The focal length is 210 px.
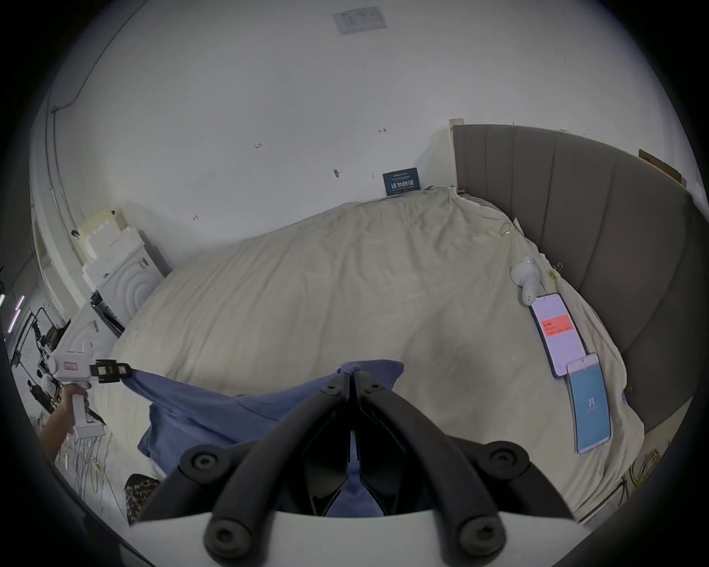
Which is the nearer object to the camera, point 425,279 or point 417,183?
point 425,279

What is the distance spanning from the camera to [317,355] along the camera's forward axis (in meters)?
0.381

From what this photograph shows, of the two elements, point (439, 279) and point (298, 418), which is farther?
point (439, 279)

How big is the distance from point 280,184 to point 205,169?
49.8cm

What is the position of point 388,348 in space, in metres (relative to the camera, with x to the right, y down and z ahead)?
(0.058, 0.112, 0.351)

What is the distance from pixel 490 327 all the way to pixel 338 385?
331mm

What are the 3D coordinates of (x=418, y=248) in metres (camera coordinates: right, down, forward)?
(0.167, -0.095, 0.534)

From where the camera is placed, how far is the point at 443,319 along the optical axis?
357 millimetres

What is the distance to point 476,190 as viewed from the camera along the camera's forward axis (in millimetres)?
648

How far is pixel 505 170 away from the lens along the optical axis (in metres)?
0.428

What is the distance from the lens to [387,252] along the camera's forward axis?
0.561m

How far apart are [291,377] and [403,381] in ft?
0.670

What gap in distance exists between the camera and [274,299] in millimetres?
546

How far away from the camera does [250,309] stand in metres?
0.545

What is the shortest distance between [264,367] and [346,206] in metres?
0.849

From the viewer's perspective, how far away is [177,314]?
2.151 feet

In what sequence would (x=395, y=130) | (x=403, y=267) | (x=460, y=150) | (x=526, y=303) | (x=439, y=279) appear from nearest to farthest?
(x=526, y=303), (x=439, y=279), (x=403, y=267), (x=460, y=150), (x=395, y=130)

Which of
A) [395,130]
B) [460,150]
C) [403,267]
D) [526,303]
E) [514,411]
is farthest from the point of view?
[395,130]

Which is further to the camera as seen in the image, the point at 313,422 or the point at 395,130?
the point at 395,130

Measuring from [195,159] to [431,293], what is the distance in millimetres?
1377

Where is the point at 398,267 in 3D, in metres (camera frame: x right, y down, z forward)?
(0.106, -0.040, 0.500)

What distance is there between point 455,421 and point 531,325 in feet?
0.709

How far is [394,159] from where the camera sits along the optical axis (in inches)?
35.32
